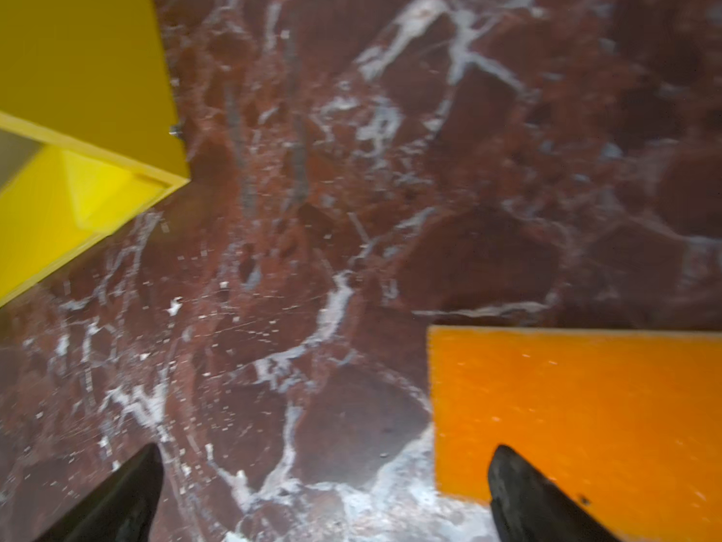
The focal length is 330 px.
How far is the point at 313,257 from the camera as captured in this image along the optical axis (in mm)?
197

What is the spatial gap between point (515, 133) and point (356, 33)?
0.11m

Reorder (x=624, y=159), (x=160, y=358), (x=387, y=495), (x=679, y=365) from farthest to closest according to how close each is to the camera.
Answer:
(x=160, y=358)
(x=387, y=495)
(x=624, y=159)
(x=679, y=365)

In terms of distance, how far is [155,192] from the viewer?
0.23 meters

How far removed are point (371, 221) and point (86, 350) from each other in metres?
0.28

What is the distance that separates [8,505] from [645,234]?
57.2 centimetres

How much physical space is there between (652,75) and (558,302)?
93mm

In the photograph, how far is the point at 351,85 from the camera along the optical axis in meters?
0.19

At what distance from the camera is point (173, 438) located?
0.753ft

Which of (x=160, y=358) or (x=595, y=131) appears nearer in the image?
(x=595, y=131)

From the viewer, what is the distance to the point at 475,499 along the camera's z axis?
14.8 cm

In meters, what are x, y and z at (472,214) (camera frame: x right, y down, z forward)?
(0.053, -0.026, 0.170)

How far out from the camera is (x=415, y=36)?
182mm

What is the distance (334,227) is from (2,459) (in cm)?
45.0

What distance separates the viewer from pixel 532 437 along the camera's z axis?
139 mm

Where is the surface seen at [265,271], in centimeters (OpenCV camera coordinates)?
(-6.4, 0.1, 20.8)

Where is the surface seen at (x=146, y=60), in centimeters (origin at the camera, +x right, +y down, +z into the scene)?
(-16.0, -14.7, 22.7)

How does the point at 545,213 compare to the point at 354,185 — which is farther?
the point at 354,185

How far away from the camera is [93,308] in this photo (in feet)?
0.88

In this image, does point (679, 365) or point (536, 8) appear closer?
point (679, 365)

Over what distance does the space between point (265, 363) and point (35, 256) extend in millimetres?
275

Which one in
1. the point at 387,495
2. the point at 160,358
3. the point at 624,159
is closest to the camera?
the point at 624,159

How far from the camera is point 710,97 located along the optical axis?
0.14 m
